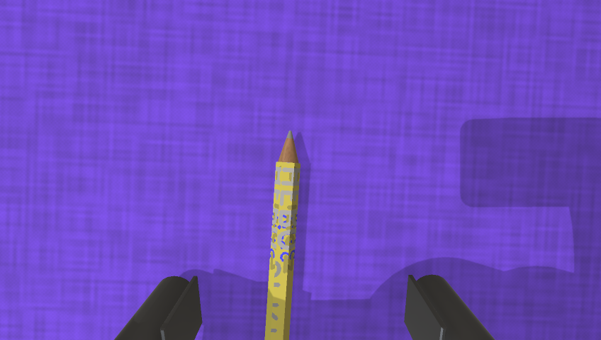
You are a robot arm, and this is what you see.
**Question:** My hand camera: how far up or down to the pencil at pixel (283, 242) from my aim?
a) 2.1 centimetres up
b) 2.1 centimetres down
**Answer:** a)

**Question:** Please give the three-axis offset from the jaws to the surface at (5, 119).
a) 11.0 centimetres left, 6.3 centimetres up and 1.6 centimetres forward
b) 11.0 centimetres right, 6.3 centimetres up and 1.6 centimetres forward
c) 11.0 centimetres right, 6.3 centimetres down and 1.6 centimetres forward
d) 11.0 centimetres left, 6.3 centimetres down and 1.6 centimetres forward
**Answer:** a)

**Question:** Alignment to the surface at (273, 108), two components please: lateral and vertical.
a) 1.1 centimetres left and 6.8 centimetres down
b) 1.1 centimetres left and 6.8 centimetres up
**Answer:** b)

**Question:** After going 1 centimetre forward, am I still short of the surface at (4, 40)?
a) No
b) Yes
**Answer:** b)

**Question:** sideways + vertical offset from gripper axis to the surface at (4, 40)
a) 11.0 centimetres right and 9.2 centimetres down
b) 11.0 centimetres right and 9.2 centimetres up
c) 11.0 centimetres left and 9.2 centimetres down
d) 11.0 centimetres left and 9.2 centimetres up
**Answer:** d)

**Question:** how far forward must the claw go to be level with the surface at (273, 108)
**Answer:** 2.0 centimetres

